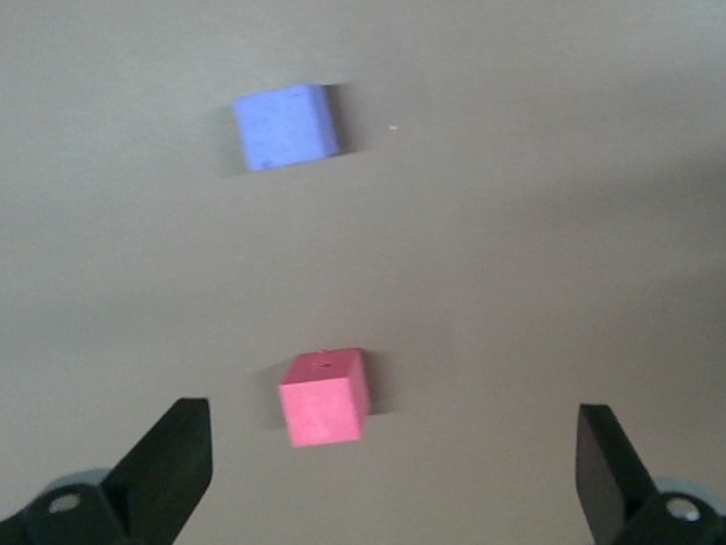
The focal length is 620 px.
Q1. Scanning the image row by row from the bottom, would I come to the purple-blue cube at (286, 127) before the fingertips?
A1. no

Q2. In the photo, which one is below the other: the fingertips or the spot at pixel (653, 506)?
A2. the spot at pixel (653, 506)

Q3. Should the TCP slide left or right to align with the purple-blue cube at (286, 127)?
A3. left

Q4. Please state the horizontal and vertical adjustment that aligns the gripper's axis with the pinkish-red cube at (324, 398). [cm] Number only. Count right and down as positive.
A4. [-8.4, 13.4]

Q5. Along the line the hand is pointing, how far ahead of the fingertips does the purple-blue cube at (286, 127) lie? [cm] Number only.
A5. 32.9

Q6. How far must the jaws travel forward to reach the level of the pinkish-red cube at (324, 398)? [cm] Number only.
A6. 35.3

